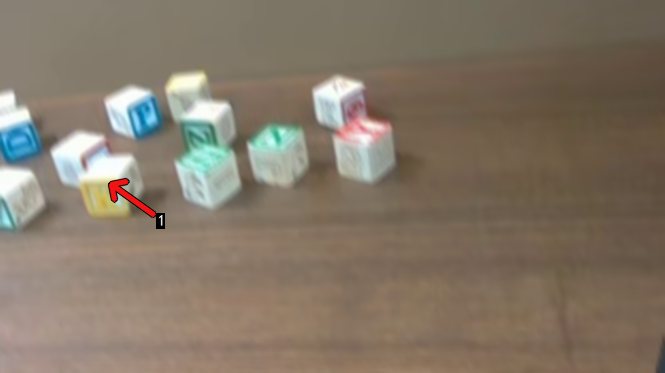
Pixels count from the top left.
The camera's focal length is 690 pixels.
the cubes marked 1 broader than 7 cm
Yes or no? no
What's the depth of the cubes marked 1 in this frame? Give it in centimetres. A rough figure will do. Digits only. 46
